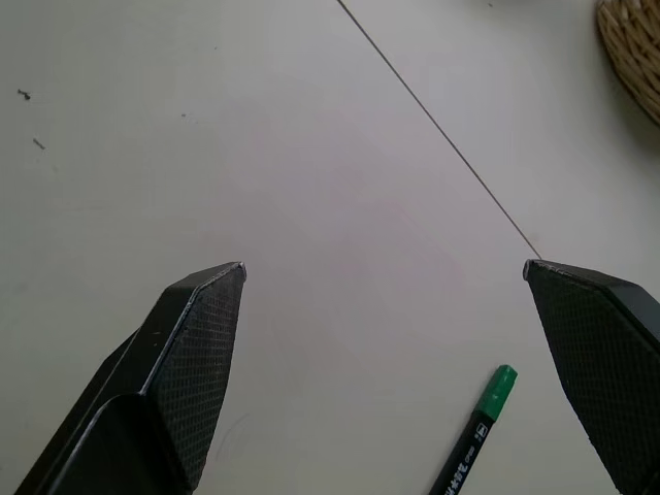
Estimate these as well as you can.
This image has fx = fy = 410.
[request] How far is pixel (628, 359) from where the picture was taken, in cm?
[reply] That's 7 centimeters.
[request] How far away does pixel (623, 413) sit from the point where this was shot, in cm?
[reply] The depth is 7 centimeters.
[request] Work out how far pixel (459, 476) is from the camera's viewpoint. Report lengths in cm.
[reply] Pixel (459, 476) sits about 20 centimeters away.
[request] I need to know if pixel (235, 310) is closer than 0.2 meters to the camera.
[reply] yes
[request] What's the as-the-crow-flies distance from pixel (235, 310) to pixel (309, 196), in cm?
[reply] Close to 13 centimeters.
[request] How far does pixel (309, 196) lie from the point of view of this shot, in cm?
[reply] Roughly 21 centimeters from the viewpoint.
